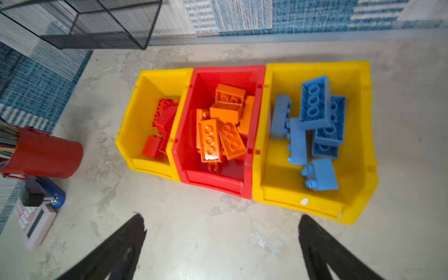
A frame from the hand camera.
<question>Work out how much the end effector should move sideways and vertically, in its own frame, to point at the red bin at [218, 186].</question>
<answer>Shift 6 mm to the left and 85 mm down.</answer>
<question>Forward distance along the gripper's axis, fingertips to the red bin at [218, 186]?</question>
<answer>Around 129 mm forward.</answer>
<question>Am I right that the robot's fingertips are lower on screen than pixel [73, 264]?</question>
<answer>No.</answer>
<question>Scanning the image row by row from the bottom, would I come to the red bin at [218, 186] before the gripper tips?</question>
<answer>No.</answer>
